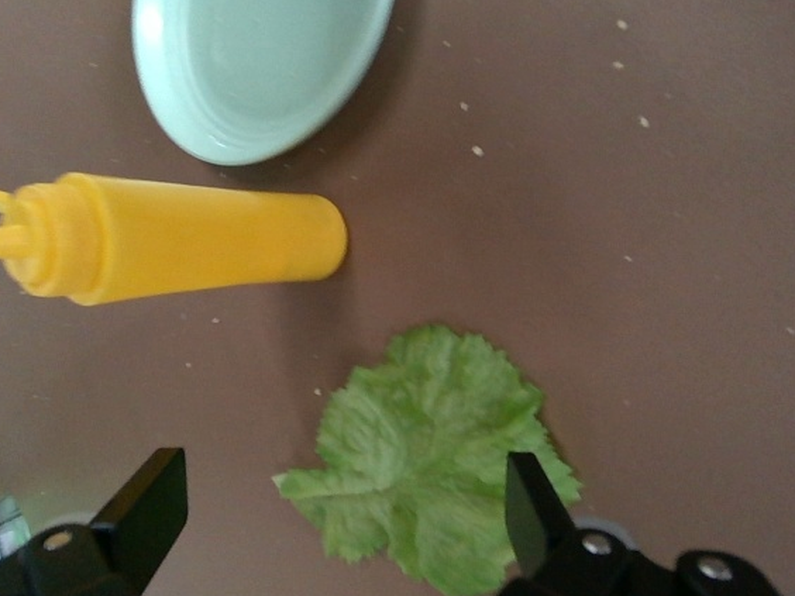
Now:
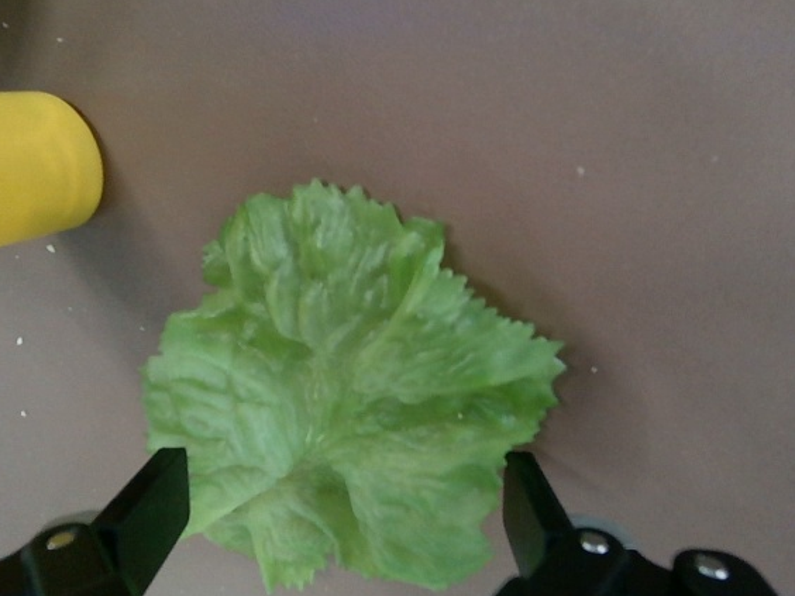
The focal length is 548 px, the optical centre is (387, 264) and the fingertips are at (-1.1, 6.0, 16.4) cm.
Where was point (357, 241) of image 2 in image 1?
[490, 380]
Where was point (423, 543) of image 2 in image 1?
[462, 563]
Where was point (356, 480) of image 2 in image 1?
[430, 512]
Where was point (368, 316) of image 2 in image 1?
[478, 423]
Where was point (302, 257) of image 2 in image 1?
[454, 373]
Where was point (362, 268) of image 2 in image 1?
[487, 396]
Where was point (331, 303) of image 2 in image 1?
[461, 407]
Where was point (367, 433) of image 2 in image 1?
[446, 487]
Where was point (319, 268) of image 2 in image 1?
[462, 384]
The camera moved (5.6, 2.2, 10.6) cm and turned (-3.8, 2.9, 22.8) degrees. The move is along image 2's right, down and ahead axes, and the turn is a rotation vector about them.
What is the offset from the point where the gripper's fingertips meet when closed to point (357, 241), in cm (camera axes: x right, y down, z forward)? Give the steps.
Same point in image 1: (490, 380)
Lens distortion: small
With the camera's turn undone = (490, 380) rotated by (3.8, -2.9, -22.8) degrees = (490, 300)
Disparity in x = 490 − 357 = 133 px
Pixels from centre = 490 − 387 = 103 px
Depth = (focal length × move right − pixels from centre × move ahead) ÷ disparity = (548 × 5.6 − 103 × 10.6) ÷ 133 = (3068.8 − 1091.8) ÷ 133 = 1977 ÷ 133 = 14.9 cm
Right of the camera = (x − centre x) × depth ÷ focal length = (357 − 387) × 14.9 ÷ 548 = -0.8 cm
Down from the camera = (y − centre y) × depth ÷ focal length = (241 − 264) × 14.9 ÷ 548 = -0.6 cm
From the fingertips = (right, down, depth) − fingertips = (-0.8, -0.6, 14.9) − (-1.1, 6.0, 16.4) = (0.3, -6.6, -1.5) cm
If I closed now, would that point be between the fingertips? no
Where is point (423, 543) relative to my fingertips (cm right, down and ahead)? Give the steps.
Same point in image 1: (462, 563)
Lens distortion: small
With the camera's turn undone = (462, 563) rotated by (3.8, -2.9, -22.8) degrees = (531, 471)
Disparity in x = 531 − 423 = 108 px
Pixels from centre = 531 − 387 = 144 px
Depth = (focal length × move right − pixels from centre × move ahead) ÷ disparity = (548 × 5.6 − 144 × 10.6) ÷ 108 = (3068.8 − 1526.4) ÷ 108 = 1542.4 ÷ 108 = 14.3 cm
Right of the camera = (x − centre x) × depth ÷ focal length = (423 − 387) × 14.3 ÷ 548 = 0.9 cm
Down from the camera = (y − centre y) × depth ÷ focal length = (543 − 264) × 14.3 ÷ 548 = 7.3 cm
From the fingertips = (right, down, depth) − fingertips = (0.9, 7.3, 14.3) − (-1.1, 6.0, 16.4) = (2.0, 1.3, -2.1) cm
If I closed now, would that point be between the fingertips? maybe
